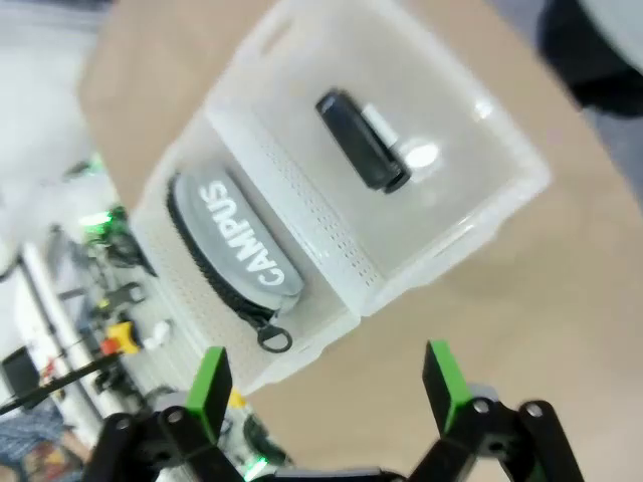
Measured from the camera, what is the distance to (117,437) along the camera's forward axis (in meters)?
0.084

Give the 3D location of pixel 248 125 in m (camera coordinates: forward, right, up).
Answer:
(0.400, -0.086, 0.141)

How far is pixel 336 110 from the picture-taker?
0.342 meters

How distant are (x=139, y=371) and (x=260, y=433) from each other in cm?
43.8

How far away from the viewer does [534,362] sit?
0.342 metres

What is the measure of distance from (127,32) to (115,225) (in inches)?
17.62

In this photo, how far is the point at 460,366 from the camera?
1.250 feet

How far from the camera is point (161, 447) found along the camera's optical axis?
9.0 centimetres

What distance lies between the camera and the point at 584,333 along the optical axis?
31.2cm

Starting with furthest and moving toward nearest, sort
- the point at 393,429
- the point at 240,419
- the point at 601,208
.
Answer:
the point at 240,419 → the point at 393,429 → the point at 601,208

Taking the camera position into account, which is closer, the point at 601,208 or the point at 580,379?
the point at 601,208

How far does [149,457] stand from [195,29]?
0.537m

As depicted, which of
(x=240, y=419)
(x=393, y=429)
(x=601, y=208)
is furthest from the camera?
(x=240, y=419)

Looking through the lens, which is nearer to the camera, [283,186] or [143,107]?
[283,186]

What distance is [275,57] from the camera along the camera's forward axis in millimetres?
363

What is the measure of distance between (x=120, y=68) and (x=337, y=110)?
46.4 centimetres

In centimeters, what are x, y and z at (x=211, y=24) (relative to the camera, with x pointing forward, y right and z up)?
(43.0, -15.7, 31.2)

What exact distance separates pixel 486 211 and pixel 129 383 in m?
1.076

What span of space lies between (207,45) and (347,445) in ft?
1.976

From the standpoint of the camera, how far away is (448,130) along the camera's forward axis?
0.337 m

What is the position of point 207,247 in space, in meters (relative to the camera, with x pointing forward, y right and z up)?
(0.389, -0.127, -0.001)

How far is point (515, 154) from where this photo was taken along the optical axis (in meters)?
0.290

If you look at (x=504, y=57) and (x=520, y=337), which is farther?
(x=520, y=337)
